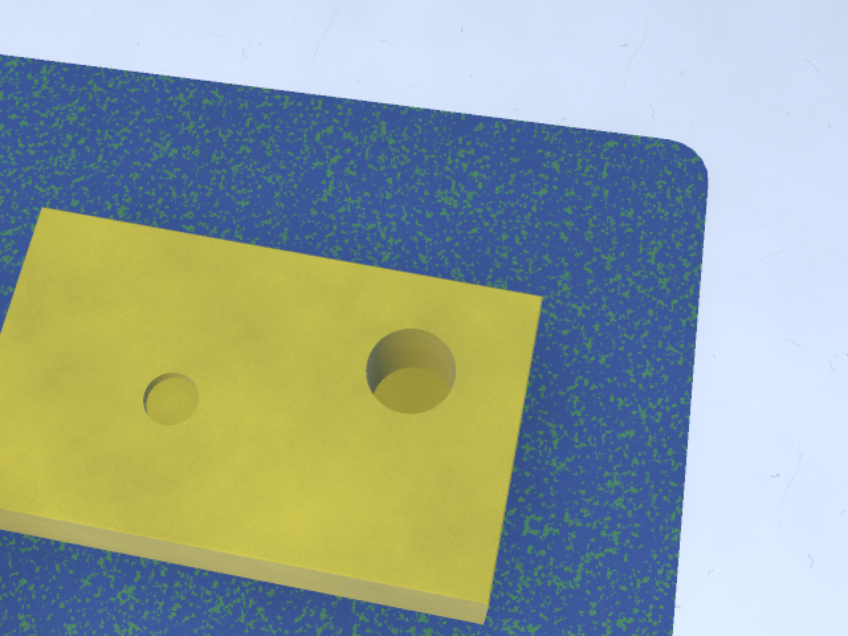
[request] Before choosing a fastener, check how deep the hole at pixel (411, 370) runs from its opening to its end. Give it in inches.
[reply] 1.6
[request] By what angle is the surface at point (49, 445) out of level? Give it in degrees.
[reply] 0
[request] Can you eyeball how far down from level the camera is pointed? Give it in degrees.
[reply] 69
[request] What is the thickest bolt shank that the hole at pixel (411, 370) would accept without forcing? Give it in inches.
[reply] 1.2
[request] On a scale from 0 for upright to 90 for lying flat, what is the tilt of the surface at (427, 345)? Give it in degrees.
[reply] 0
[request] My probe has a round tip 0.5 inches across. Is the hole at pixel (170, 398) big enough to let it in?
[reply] Yes
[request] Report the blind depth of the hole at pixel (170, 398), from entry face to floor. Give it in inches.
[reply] 0.2
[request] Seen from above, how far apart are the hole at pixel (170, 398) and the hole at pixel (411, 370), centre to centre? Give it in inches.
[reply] 3.1
